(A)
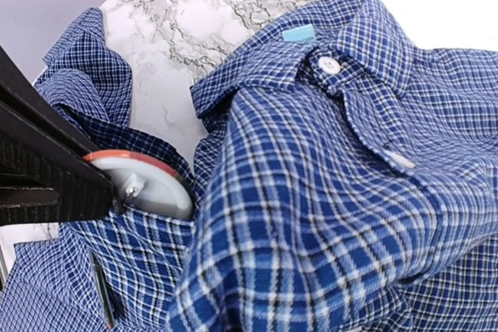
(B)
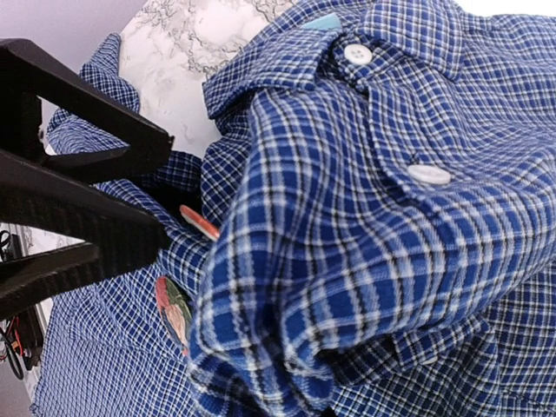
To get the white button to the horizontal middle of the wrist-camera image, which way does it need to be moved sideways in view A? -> Left.
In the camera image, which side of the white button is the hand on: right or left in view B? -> Left.
